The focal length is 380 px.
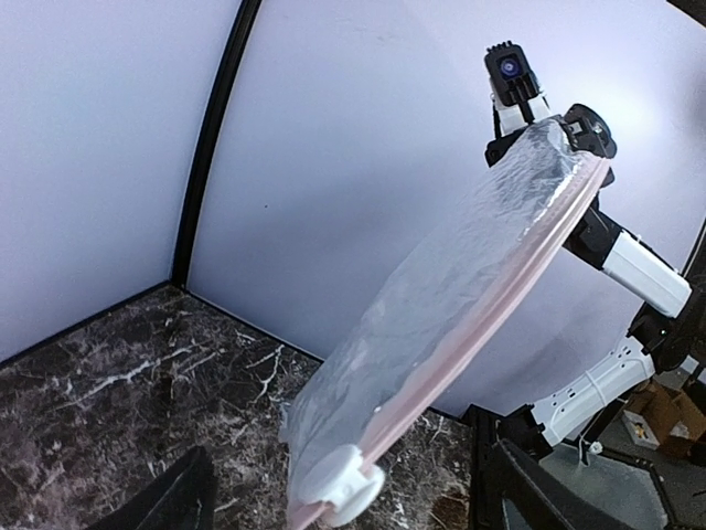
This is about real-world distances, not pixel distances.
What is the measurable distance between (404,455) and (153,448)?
377mm

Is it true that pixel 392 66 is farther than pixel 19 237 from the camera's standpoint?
Yes

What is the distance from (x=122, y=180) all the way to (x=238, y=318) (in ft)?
1.194

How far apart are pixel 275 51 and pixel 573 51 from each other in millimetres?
565

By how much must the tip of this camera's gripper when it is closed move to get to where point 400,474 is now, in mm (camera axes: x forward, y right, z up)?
(420, 85, -261)

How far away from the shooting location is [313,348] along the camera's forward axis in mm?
800

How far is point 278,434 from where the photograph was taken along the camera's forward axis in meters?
0.517

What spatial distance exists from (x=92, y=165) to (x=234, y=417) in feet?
1.478

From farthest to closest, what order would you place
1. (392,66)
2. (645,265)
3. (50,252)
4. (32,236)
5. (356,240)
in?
(356,240) > (392,66) > (50,252) > (32,236) > (645,265)

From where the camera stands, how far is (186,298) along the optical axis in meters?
0.752

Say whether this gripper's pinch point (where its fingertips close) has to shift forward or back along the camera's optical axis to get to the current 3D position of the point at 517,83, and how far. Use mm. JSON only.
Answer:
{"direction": "forward", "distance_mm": 172}

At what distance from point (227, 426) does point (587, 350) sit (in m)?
0.675

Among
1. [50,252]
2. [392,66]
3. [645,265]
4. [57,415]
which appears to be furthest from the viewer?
[392,66]

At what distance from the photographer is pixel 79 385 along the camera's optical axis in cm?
44.0

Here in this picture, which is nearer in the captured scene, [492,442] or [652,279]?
[652,279]

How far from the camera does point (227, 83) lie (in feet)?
2.275

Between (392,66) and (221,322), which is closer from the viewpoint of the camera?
(392,66)

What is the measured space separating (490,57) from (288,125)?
49.8cm

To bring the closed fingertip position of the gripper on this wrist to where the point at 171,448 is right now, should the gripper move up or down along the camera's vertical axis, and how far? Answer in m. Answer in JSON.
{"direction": "down", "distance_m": 0.185}

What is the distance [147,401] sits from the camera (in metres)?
0.476

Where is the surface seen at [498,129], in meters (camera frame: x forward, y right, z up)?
(0.304, 0.138, 0.122)

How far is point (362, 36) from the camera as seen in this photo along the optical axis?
2.002ft

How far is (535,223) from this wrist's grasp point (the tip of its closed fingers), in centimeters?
11.0

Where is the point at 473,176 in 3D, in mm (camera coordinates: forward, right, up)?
(621, 227, 157)

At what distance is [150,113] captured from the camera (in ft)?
1.853

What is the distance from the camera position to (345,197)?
697mm

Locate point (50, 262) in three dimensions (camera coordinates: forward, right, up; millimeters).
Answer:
(470, -461, 7)
